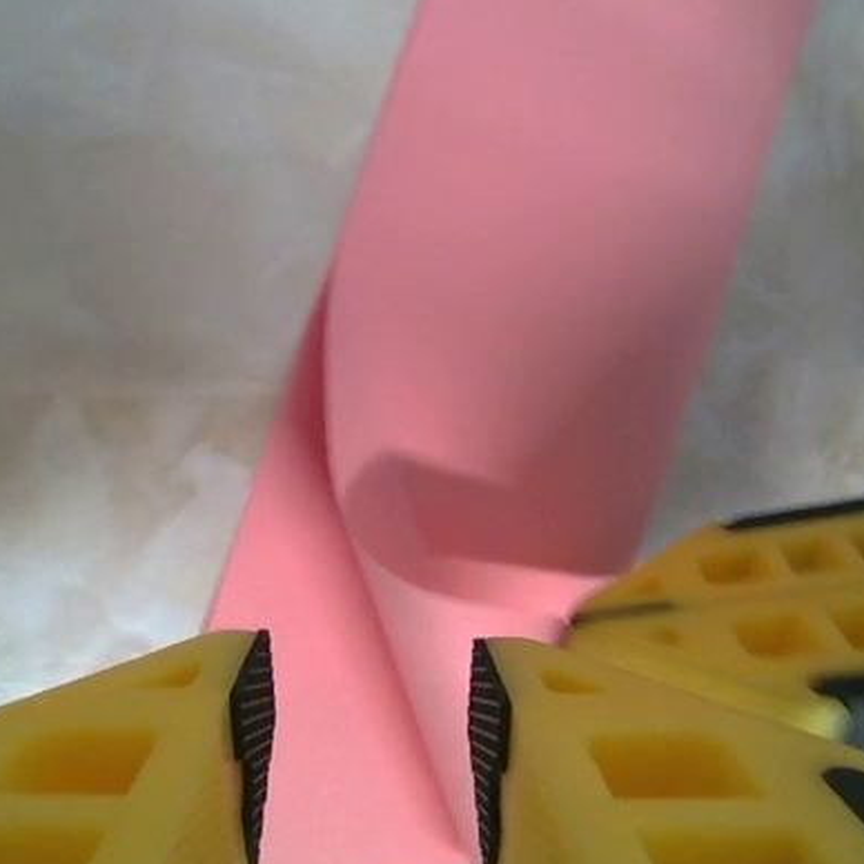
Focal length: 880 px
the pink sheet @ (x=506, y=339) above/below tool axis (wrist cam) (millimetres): up 5
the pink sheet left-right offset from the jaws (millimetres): right 24
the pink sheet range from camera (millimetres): 158
